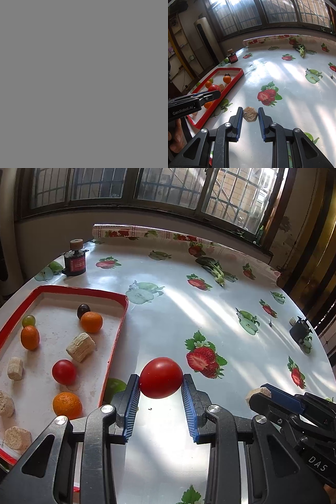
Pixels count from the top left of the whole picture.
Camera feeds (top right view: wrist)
Tell me the distance from the camera to the beige chunk @ (x=250, y=114). Give it in inches. Number only.
4.5

Does the surface at (x=305, y=78) lie farther from the camera than the surface at (x=188, y=78)?
No.

The surface at (x=244, y=60) from the beige chunk @ (x=250, y=114), distance? Give it in inches. Number only.
16.3

Next: the surface at (x=288, y=47) or the surface at (x=235, y=68), which is closer to the camera?
surface at (x=235, y=68)

Could you check which is nearer to the camera, the surface at (x=244, y=60) or the surface at (x=293, y=135)?
surface at (x=293, y=135)

Give me the range from the camera to the surface at (x=188, y=87). Give it in inches. Number only.
59.8

